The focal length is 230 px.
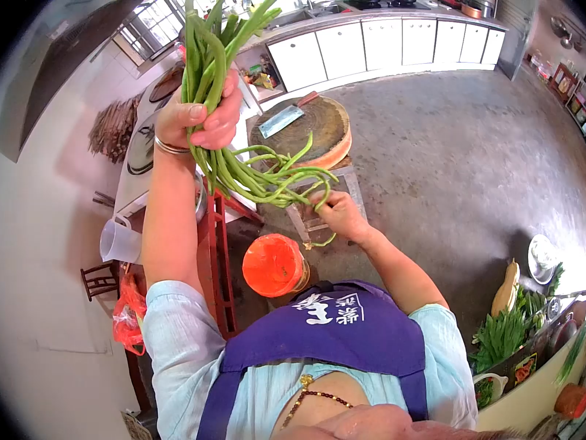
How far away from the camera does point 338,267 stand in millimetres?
1387

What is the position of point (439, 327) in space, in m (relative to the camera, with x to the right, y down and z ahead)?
(0.213, 0.155, 0.251)

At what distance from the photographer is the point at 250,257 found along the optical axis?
1188mm

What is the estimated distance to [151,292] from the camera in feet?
0.84

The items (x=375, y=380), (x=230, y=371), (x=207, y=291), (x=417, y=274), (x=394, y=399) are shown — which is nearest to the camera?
(x=394, y=399)

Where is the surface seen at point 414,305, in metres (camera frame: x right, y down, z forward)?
(0.213, 0.150, 0.337)

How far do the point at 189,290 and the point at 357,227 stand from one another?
0.937ft

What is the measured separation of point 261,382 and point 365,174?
4.973ft

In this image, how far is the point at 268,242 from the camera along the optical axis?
3.843 ft

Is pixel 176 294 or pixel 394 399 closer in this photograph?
pixel 394 399

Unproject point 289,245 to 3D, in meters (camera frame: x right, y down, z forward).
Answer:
(-0.020, 0.128, 1.126)

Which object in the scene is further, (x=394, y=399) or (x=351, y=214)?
(x=351, y=214)

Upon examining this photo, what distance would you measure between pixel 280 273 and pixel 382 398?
116.7cm

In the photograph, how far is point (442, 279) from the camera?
1.12 metres

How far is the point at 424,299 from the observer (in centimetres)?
33.0

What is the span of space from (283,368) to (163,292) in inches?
7.14

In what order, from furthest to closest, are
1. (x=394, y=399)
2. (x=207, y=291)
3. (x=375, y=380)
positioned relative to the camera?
(x=207, y=291)
(x=375, y=380)
(x=394, y=399)

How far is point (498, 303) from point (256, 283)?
1476 millimetres

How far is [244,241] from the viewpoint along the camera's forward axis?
175.1 centimetres

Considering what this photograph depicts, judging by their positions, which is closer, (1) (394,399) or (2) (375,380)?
(1) (394,399)

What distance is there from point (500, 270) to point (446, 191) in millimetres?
689

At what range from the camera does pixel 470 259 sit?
1100 mm

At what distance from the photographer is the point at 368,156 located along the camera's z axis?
157.7cm
